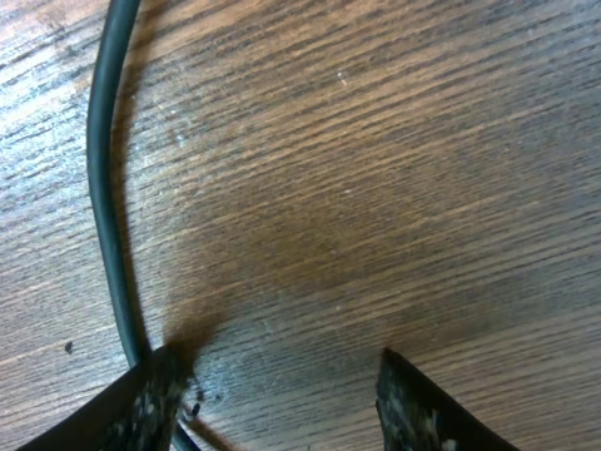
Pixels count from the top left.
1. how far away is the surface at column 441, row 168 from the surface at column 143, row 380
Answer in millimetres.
roughly 69 millimetres
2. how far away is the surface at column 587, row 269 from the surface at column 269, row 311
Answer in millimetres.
roughly 69 millimetres
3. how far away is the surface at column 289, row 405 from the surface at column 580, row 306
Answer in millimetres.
roughly 71 millimetres
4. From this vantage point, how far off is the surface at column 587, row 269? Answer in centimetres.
Close to 8.9 centimetres.
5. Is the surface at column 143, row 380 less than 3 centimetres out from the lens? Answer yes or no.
no
